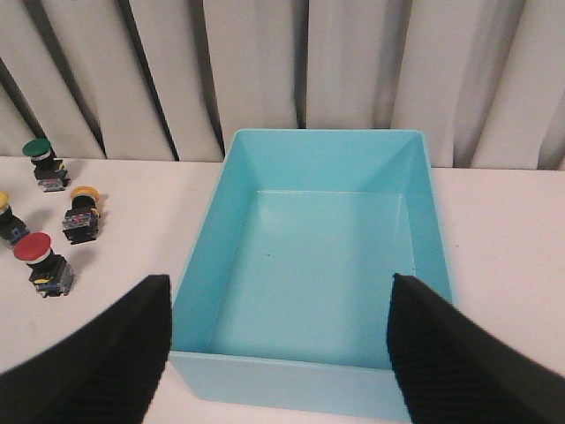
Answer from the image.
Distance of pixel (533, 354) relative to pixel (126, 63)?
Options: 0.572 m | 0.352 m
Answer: 0.572 m
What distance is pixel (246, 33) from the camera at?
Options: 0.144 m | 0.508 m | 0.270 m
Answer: 0.508 m
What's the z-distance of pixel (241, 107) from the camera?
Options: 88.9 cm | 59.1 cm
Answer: 59.1 cm
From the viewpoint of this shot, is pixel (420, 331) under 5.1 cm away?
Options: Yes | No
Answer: No
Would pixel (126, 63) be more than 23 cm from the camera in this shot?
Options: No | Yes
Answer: Yes
